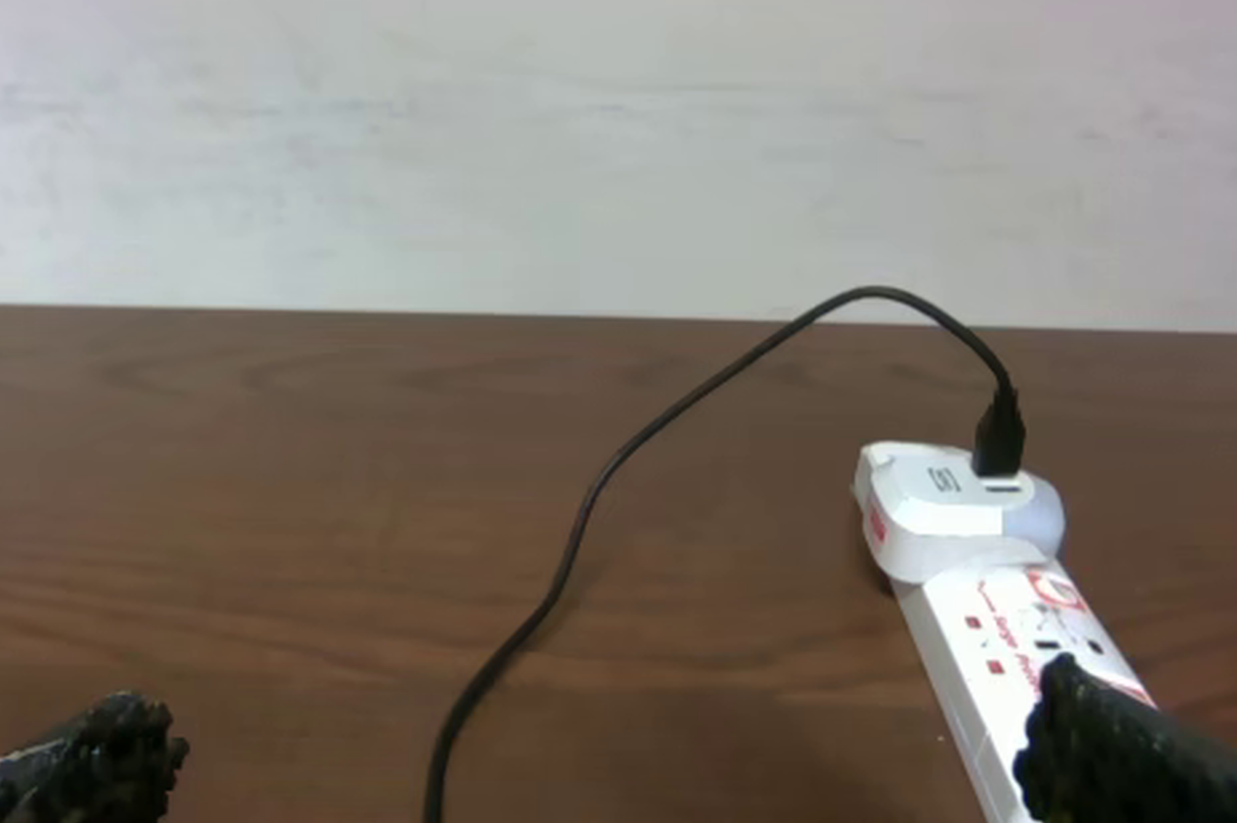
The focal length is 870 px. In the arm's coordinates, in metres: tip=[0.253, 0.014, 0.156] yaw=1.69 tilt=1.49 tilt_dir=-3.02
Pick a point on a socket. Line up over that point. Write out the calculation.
Socket: pixel (984, 626)
Going straight down, the gripper lands: below the image
Gap right in the image ≈ 0.146 m
Gap up in the image ≈ 0.177 m
Image right, in the arm's axes = (cos(yaw), sin(yaw)) = (cos(1.69), sin(1.69)) = (-0.119, 0.993)
Image up, in the arm's axes = (-sin(yaw), cos(yaw)) = (-0.993, -0.119)
Move = gap right × image right + gap up × image up = 0.146 × (-0.119, 0.993) + 0.177 × (-0.993, -0.119) = (-0.193, 0.124) m
Goal = tip + move = (0.253, 0.014) + (-0.193, 0.124) = (0.060, 0.138) m
Length of the move = √((-0.193)² + 0.124²) = 0.229 m
Already lined up (within 0.02 m)? 0.229 ≥ 0.02, so no
